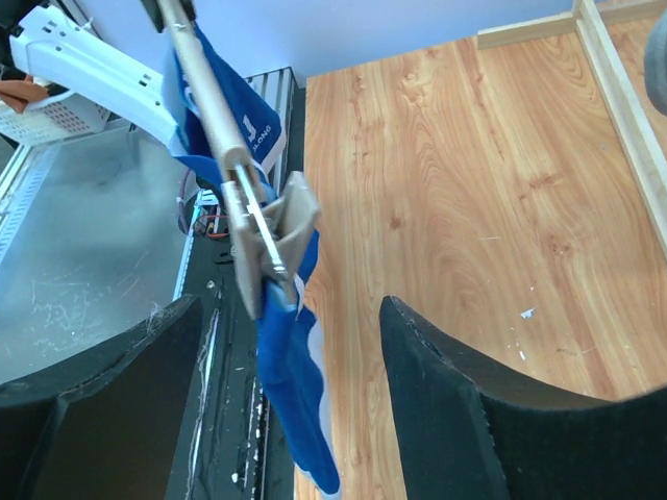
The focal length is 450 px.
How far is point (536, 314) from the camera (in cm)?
41.5
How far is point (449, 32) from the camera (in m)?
0.725
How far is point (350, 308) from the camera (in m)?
0.476
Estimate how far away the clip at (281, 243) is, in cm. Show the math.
Real span ≈ 2.3 cm
Endpoints: (236, 251), (309, 239)
Span in pixels = √((309 - 236)² + (251 - 239)²) = 74 px
Distance = focal length · real span / span in pixels = 450 · 2.3 / 74 = 14.0 cm
